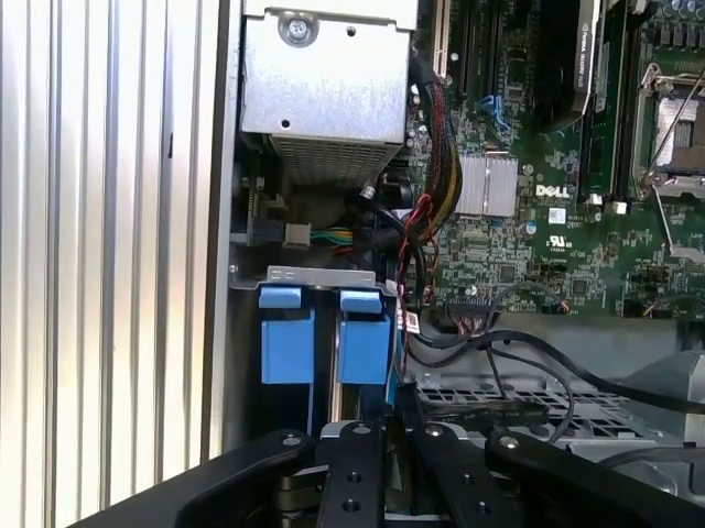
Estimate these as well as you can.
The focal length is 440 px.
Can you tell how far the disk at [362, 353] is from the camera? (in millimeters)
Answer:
approximately 180 mm
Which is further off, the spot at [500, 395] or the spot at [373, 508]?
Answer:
the spot at [500, 395]
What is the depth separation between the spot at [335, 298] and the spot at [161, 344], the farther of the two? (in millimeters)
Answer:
approximately 131 mm
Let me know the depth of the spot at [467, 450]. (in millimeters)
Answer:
approximately 95 mm
